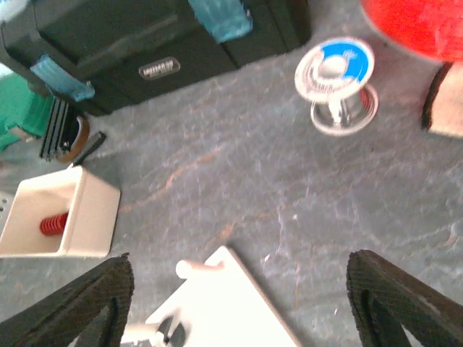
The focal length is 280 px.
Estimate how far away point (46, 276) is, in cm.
41.3
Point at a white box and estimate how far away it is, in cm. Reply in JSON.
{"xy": [84, 193], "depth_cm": 34.1}
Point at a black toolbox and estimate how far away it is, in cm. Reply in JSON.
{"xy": [140, 50], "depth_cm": 32.7}
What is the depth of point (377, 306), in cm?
7.9
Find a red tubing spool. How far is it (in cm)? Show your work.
Location: (52, 225)
Endpoints: (52, 216), (56, 234)
Size in pixels = √((56 - 52)² + (234 - 216)²) = 18 px
Actual size ≈ 2.8 cm
Depth = focal length × actual size / size in pixels = 280 × 2.8 / 18 = 43.6 cm
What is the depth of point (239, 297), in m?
0.251
